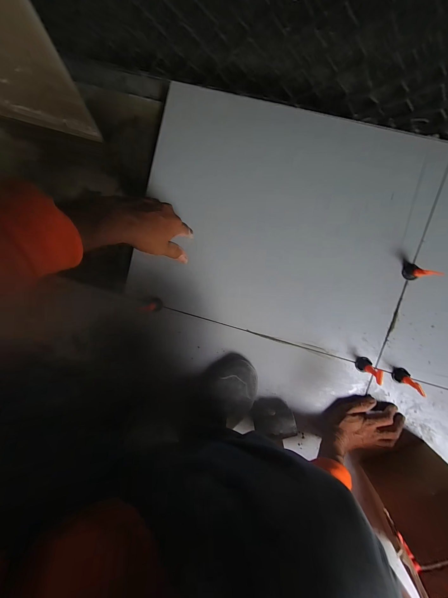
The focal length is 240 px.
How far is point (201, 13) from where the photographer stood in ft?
1.43

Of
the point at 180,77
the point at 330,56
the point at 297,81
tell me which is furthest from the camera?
the point at 180,77

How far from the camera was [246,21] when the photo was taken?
428 mm

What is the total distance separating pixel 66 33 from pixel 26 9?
0.20 meters

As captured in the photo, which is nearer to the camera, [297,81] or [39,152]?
[297,81]

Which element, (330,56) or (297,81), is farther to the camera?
(297,81)

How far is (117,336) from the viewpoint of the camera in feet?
1.66

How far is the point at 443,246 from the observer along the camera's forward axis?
0.73 meters

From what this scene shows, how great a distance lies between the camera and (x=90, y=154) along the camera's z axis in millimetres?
647

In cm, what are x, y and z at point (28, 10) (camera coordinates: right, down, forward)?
(-30.9, -45.5, 37.5)

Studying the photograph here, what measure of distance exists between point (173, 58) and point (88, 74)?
0.23m

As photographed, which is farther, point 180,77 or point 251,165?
point 180,77

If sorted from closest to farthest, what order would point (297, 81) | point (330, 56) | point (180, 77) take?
point (330, 56)
point (297, 81)
point (180, 77)

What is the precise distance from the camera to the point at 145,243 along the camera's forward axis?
334 mm

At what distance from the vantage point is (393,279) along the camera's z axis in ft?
1.65

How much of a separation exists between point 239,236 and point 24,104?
59.3 centimetres

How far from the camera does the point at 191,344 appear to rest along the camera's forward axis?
56.4cm

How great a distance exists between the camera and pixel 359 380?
0.53m

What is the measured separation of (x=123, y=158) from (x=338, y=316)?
2.068ft

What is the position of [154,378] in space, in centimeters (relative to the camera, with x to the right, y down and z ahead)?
(-15.7, 17.9, 53.5)

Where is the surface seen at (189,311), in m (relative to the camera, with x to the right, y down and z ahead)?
(-0.082, 0.031, 0.569)

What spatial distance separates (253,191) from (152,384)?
0.49 meters

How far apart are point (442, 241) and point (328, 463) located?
73.0cm
